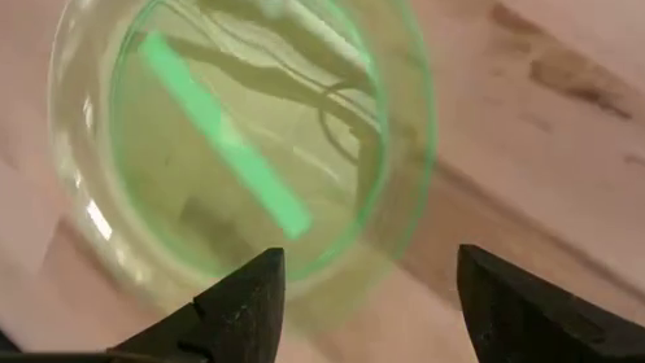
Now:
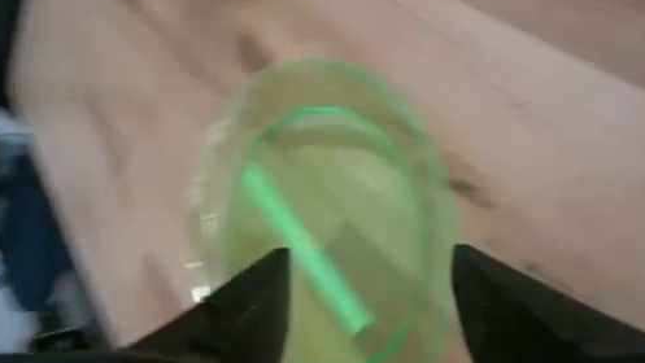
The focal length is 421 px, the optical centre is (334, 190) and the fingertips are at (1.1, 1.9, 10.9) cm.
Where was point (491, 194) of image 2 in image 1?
[631, 103]
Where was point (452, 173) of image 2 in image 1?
[580, 78]
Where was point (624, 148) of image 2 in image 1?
out of view
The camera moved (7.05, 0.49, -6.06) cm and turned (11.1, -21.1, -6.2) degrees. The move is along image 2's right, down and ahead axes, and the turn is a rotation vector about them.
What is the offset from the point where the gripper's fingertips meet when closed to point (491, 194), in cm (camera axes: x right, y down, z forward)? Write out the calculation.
Match in image 1: (631, 103)
Lens distortion: small
Corrected for the turn = (631, 103) rotated by (-11.1, 21.1, 6.2) degrees = (962, 224)
Shift in x = 962 − 491 = 471 px
Pixels from centre = 962 − 334 = 628 px
Depth = (focal length × move right − pixels from centre × move ahead) / shift = (421 × 7.05 − 628 × (-6.06)) / 471 = (2968.05 − (-3805.68)) / 471 = 6773.73 / 471 = 14.4 cm
Right of the camera = (x − centre x) × depth / focal length = (491 − 334) × 14.4 / 421 = 5.4 cm
Down from the camera = (y − centre y) × depth / focal length = (194 − 190) × 14.4 / 421 = 0.1 cm
Offset = (right, down, depth) − fingertips = (5.4, 0.1, 14.4) − (1.1, 1.9, 10.9) = (4.3, -1.8, 3.5) cm
Would closing now pinch that exact spot? no
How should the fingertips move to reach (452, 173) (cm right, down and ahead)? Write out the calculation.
Match in image 1: (580, 78)
Lens distortion: small
Corrected for the turn = (580, 78) rotated by (-11.1, 21.1, 6.2) degrees = (857, 184)
Shift in x = 857 − 452 = 405 px
Pixels from centre = 857 − 334 = 523 px
Depth = (focal length × move right − pixels from centre × move ahead) / shift = (421 × 7.05 − 523 × (-6.06)) / 405 = (2968.05 − (-3169.38)) / 405 = 6137.43 / 405 = 15.2 cm
Right of the camera = (x − centre x) × depth / focal length = (452 − 334) × 15.2 / 421 = 4.3 cm
Down from the camera = (y − centre y) × depth / focal length = (173 − 190) × 15.2 / 421 = -0.6 cm
Offset = (right, down, depth) − fingertips = (4.3, -0.6, 15.2) − (1.1, 1.9, 10.9) = (3.2, -2.5, 4.3) cm
Would closing now pinch that exact spot? no
